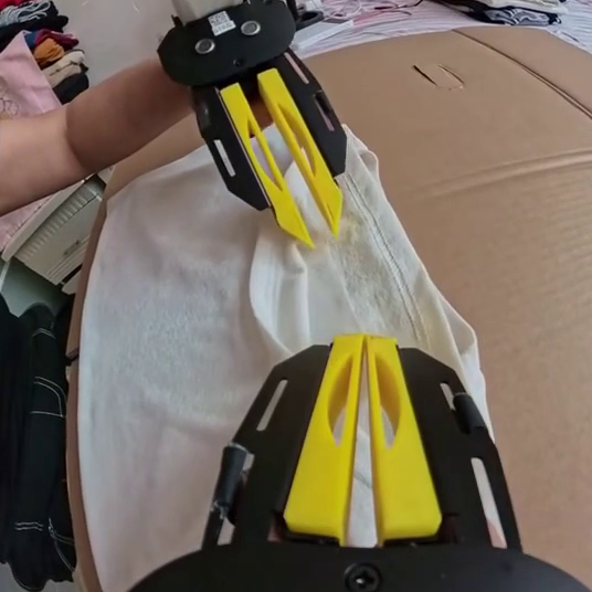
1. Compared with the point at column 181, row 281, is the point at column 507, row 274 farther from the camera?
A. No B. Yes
A
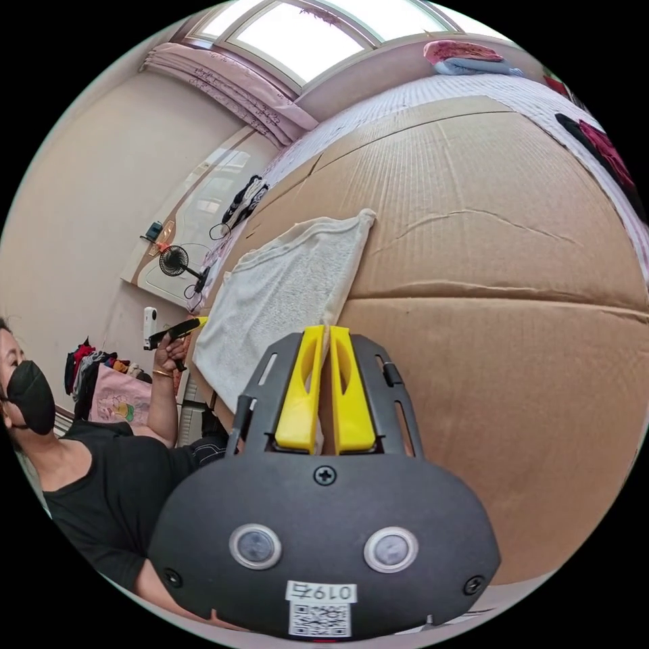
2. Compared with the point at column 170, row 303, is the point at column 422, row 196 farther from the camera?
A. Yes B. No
B
